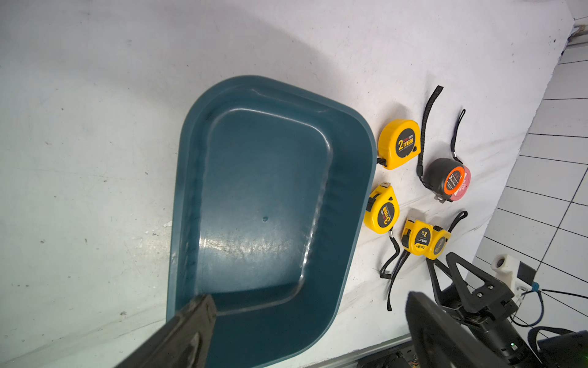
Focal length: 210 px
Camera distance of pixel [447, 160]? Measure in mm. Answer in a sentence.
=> Pixel [447, 160] sits 326 millimeters from the camera.
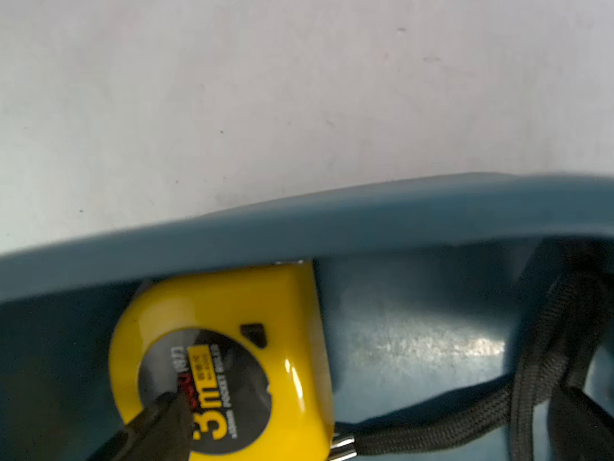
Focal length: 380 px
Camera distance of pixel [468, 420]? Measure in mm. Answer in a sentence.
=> Pixel [468, 420] sits 115 millimeters from the camera.
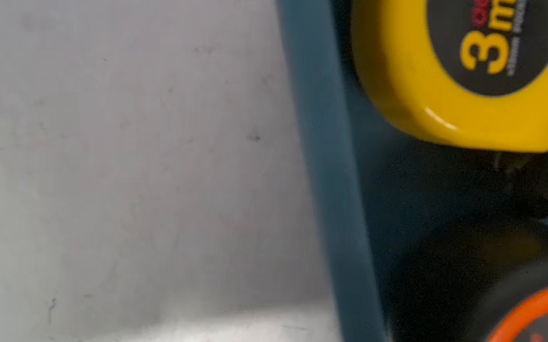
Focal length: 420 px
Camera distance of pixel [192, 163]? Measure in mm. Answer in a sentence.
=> Pixel [192, 163] sits 108 millimeters from the camera.
